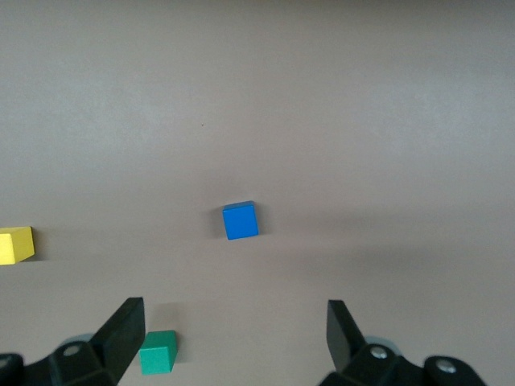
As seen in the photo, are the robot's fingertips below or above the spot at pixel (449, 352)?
above
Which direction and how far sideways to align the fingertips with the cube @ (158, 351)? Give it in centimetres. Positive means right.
-15.6
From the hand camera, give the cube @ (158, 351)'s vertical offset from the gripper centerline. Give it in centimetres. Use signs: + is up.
-24.4
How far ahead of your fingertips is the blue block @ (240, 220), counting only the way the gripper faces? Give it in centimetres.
32.9
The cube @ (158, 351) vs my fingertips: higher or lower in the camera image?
lower
